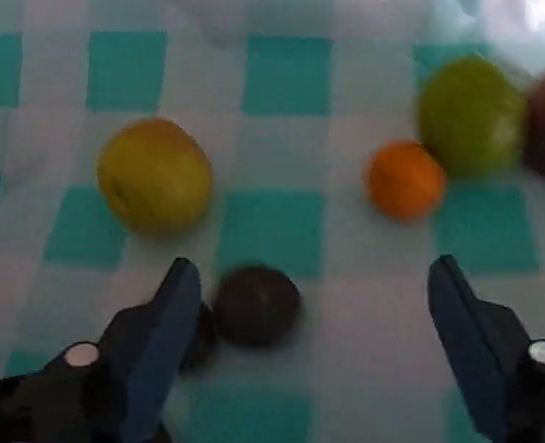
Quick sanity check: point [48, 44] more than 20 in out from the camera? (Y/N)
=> N
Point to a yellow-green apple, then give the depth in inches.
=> [154, 175], 8.3 in
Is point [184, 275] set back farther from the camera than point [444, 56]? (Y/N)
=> N
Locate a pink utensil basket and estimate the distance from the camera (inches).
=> This photo doesn't show any pink utensil basket.
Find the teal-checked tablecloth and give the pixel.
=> [289, 83]
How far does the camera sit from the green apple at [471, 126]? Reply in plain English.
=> About 7.7 in from the camera.
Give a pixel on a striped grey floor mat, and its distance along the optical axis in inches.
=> I'd need a view that shows the striped grey floor mat, and this one doesn't.
